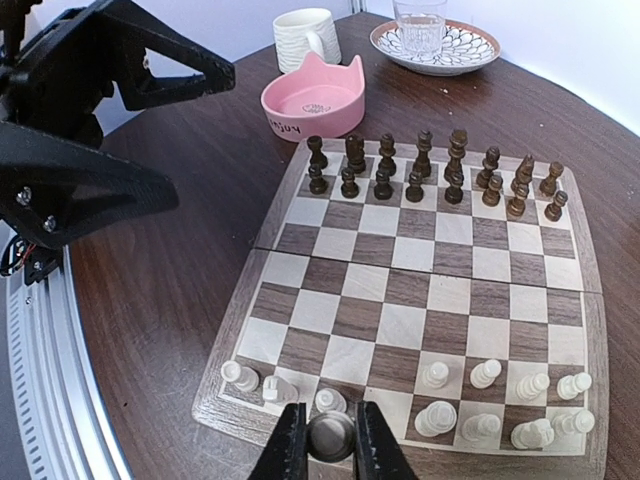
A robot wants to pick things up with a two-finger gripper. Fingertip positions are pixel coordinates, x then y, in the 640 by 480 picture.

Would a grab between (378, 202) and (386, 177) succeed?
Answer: Yes

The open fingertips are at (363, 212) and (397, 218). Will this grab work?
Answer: No

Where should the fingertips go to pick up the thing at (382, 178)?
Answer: [[374, 197], [391, 181]]

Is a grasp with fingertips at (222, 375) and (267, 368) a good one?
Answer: Yes

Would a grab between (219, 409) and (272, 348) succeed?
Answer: Yes

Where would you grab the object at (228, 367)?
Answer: [[242, 409], [248, 350]]

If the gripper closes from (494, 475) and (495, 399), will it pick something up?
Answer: No

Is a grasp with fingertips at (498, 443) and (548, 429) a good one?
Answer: Yes

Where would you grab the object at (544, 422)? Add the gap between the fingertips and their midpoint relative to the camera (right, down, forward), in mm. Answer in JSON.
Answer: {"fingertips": [[520, 473], [524, 399]], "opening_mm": 47, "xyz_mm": [119, 119, 154]}

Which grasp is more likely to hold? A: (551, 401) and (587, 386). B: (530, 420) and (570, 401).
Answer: A

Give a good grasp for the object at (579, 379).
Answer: [[562, 418], [573, 355]]

